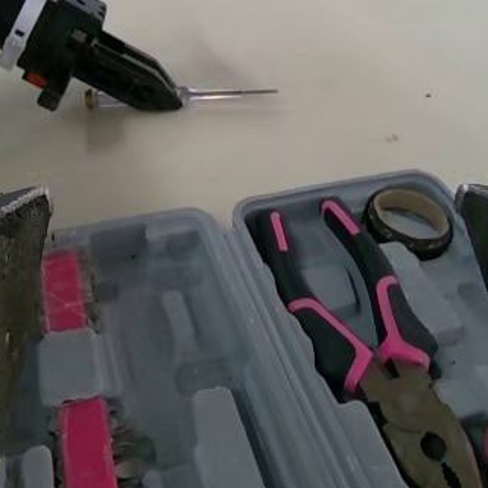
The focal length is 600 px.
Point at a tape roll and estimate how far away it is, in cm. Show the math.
Position in the image: (396, 199)
Endpoints: (369, 204), (452, 238)
Apparent size = sqrt((452 - 369)^2 + (238 - 204)^2) = 90 px
Physical size ≈ 4.3 cm
Distance = focal length * physical size / apparent size = 600 * 4.3 / 90 = 28.7 cm
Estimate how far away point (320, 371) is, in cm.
23.2
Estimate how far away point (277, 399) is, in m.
0.218
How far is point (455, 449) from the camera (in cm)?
20.3
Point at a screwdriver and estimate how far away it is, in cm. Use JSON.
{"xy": [98, 101], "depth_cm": 41.1}
